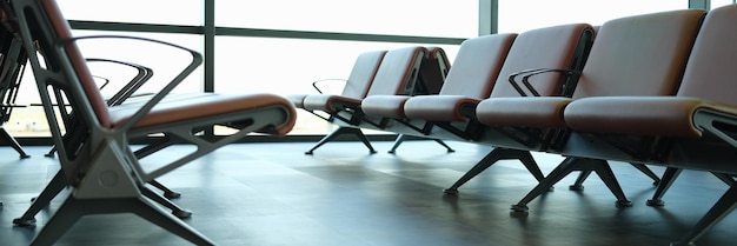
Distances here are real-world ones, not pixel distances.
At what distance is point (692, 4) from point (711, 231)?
19.7 ft

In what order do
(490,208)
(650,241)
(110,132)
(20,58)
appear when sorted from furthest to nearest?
(20,58)
(490,208)
(650,241)
(110,132)

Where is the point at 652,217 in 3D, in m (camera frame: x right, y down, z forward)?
(1.04, 0.34, 2.68)

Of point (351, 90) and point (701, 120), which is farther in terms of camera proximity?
point (351, 90)

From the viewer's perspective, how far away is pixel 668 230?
2.41 meters

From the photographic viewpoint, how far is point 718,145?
7.09ft

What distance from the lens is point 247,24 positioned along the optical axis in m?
6.68

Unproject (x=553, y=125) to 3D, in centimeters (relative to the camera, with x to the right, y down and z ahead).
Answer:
(60, 1, 240)

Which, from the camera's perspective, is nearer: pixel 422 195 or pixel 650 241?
pixel 650 241

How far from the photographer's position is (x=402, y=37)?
723 centimetres

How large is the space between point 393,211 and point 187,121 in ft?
3.99

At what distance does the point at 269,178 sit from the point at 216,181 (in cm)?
32

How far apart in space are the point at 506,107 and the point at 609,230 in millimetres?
548

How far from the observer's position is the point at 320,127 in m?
7.11

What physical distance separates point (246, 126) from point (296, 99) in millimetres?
3702

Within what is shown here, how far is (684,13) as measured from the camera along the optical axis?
8.93ft

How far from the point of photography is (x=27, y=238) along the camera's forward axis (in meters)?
2.12

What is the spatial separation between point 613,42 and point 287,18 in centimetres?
430

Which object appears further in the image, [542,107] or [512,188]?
[512,188]

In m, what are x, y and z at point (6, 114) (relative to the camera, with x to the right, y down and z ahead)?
(-2.32, -0.05, 4.71)

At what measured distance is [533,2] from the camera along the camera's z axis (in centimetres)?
788

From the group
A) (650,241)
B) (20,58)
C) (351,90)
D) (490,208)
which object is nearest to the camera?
(650,241)

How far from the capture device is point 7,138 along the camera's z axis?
5012mm
